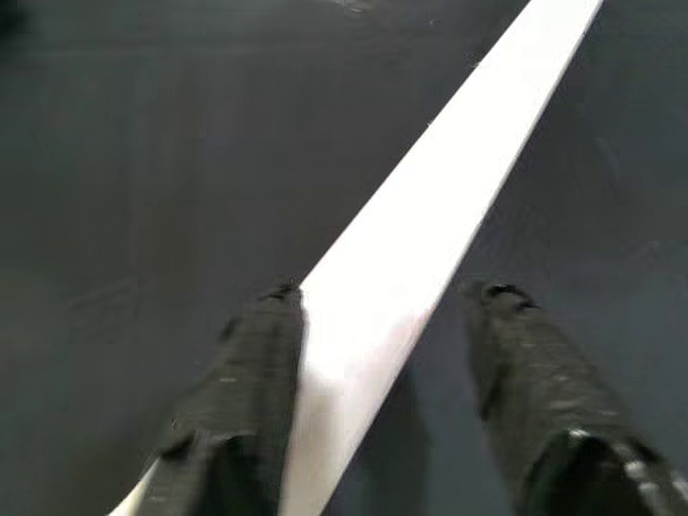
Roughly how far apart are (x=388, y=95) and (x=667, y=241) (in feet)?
0.437

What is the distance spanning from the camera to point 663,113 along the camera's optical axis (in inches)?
8.17

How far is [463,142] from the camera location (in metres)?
0.148

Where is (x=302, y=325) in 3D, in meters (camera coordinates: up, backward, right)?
(-0.016, -0.099, -0.010)

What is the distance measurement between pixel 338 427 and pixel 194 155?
0.408ft

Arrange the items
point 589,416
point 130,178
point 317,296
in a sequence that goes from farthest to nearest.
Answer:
point 130,178 → point 317,296 → point 589,416

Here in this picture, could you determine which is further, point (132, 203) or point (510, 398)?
point (132, 203)

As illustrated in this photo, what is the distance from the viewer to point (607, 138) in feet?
0.648

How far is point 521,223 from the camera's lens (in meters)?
0.175

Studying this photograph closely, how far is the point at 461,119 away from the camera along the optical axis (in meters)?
0.154

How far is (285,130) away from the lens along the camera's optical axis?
185 mm

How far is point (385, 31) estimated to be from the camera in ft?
0.717

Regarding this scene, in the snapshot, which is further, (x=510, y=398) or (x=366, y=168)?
(x=366, y=168)

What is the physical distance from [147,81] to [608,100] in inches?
8.35

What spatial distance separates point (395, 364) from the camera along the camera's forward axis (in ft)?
0.364

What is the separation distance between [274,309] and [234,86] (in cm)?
13.7

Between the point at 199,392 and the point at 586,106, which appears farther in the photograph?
the point at 586,106

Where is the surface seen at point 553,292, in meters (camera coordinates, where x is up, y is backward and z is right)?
(-0.014, -0.163, 0.078)

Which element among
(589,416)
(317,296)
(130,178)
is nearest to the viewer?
(589,416)

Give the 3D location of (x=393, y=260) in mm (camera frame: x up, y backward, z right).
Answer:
(-2, -128, 15)

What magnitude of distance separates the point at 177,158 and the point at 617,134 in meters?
0.194

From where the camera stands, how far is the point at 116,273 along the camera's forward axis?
151 mm

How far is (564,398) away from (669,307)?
13.6cm
